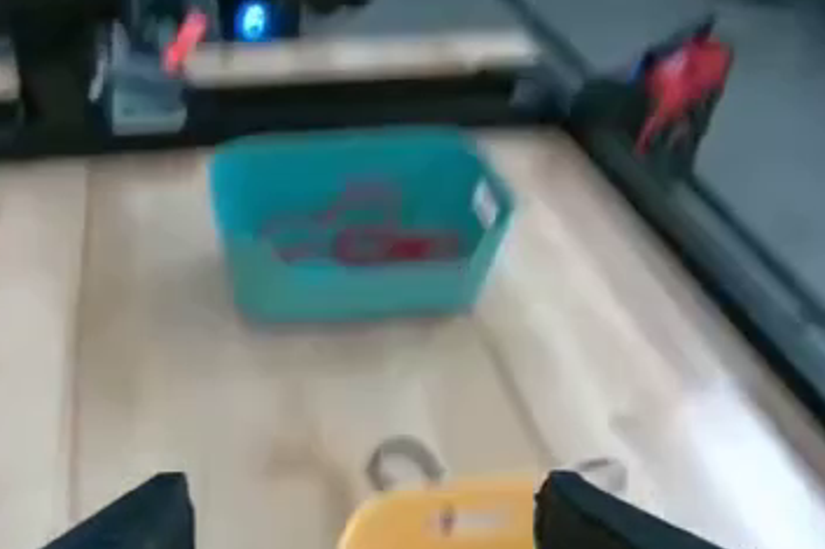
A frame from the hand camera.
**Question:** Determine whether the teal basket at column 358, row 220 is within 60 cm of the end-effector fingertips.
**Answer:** Yes.

